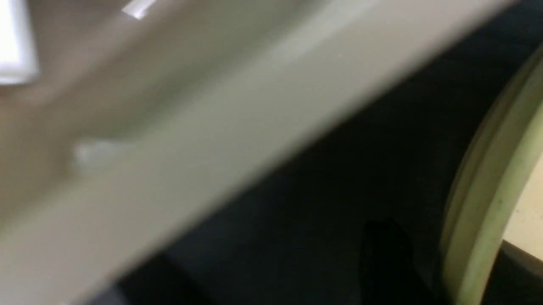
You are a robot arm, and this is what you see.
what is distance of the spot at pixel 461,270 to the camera 8.5cm
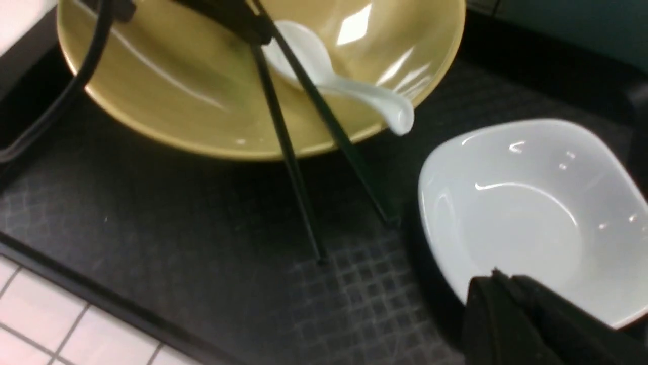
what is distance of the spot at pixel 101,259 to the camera 27.8cm
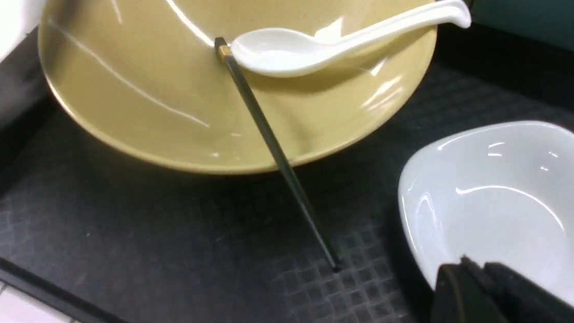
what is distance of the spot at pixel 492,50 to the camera 36.5cm
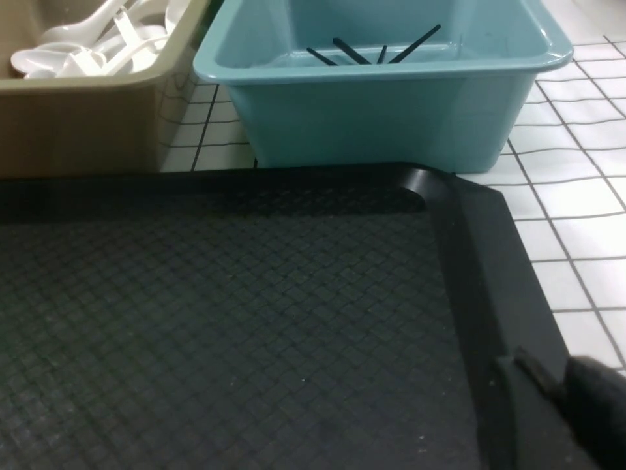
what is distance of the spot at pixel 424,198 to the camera 40.5cm
